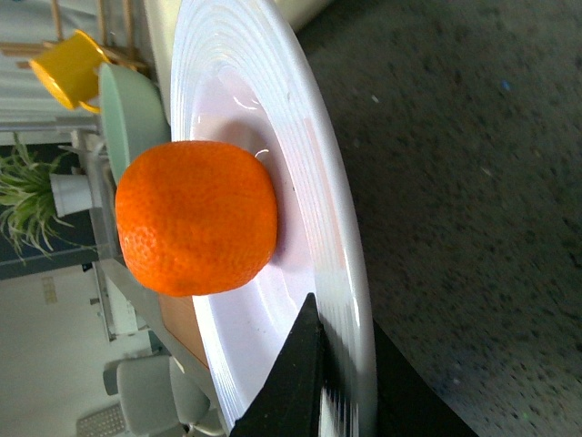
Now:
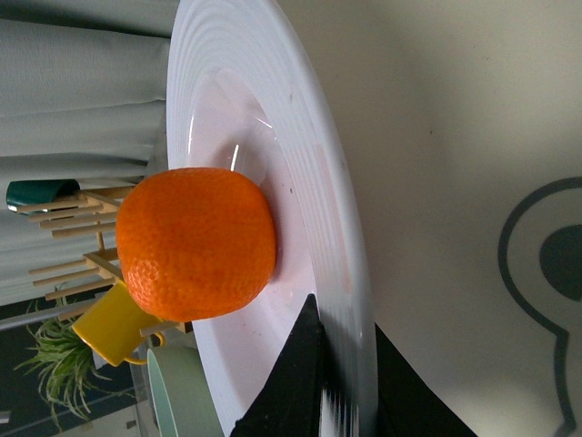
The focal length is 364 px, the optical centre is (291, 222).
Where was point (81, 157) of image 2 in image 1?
out of view
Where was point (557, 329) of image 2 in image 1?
out of view
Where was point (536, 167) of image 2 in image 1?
out of view
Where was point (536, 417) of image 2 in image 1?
out of view
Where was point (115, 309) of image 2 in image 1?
[79, 48]
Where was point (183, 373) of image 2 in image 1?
[141, 74]
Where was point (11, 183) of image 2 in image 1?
out of view
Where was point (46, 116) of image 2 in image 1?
out of view
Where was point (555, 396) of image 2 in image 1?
out of view
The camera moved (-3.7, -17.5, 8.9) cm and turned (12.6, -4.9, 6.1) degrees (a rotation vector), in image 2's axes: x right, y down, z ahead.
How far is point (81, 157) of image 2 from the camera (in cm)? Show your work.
In image 1: out of view, so can't triangulate
Depth ≈ 45.9 cm
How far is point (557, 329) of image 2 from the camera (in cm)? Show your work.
In image 1: out of view, so can't triangulate
Depth ≈ 7.3 cm
